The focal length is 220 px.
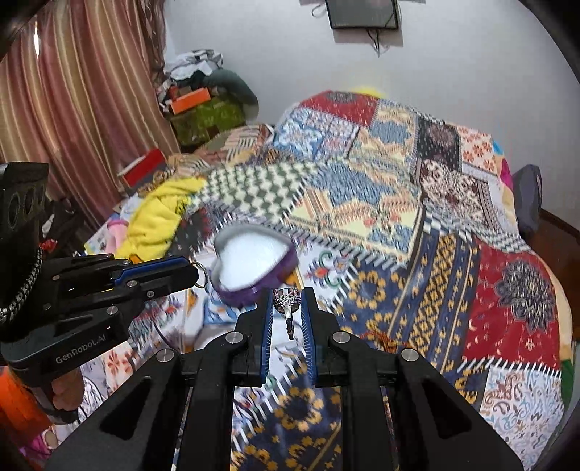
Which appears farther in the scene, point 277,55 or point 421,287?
point 277,55

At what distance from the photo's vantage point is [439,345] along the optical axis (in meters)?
0.167

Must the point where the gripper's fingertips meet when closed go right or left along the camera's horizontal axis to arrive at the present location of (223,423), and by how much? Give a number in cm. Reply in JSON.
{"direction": "left", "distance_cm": 1.6}

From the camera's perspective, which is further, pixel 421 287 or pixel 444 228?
pixel 444 228

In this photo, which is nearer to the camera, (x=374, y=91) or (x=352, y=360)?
(x=352, y=360)

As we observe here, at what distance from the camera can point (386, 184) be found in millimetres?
337

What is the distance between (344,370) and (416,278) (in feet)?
0.630

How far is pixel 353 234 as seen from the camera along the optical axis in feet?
0.838

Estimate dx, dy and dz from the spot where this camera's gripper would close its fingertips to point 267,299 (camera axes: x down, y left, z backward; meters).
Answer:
(-0.008, 0.009, 0.023)

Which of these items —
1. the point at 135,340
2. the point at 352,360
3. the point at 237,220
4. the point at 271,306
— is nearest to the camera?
the point at 352,360

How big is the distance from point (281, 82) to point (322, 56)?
14.79 inches

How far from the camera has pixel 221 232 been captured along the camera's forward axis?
0.276 meters

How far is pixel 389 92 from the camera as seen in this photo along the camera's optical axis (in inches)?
40.83

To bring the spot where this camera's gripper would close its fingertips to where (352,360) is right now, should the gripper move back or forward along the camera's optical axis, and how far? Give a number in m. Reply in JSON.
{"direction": "back", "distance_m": 0.064}

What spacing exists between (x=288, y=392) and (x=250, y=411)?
39 mm

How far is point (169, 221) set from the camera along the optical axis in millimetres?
492

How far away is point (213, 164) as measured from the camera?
93.3 cm

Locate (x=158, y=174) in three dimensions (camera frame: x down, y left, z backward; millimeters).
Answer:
(-295, 564, -876)

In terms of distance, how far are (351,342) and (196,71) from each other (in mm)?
1751

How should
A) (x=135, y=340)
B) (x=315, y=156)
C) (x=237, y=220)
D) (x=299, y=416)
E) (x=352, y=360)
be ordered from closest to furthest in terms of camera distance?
(x=352, y=360), (x=299, y=416), (x=135, y=340), (x=237, y=220), (x=315, y=156)

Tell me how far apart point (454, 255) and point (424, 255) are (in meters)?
0.041

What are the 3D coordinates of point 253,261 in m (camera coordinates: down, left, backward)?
(0.025, 0.033, -0.251)

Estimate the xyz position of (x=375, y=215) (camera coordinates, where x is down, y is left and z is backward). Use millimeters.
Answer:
(-31, -117, -266)

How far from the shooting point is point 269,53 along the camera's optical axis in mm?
1169

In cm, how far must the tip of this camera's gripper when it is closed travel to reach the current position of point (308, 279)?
12.5

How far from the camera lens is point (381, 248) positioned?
0.234 m

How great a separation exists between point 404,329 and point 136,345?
32.3 centimetres
